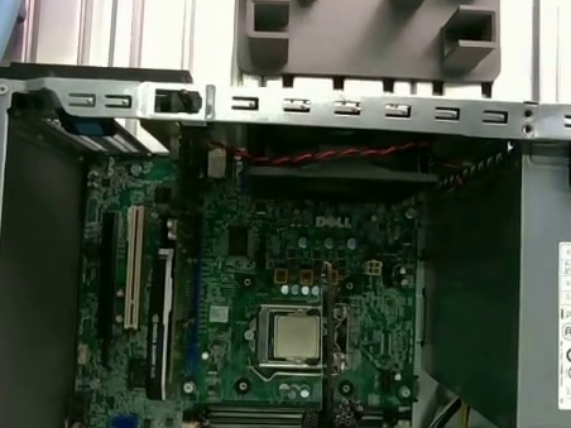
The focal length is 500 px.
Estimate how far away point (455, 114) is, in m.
0.219
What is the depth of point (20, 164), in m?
0.271
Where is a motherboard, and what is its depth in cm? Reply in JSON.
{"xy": [214, 294], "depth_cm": 36.5}
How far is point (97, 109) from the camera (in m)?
0.210
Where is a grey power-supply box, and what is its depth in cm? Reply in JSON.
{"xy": [556, 297], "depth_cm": 23.3}
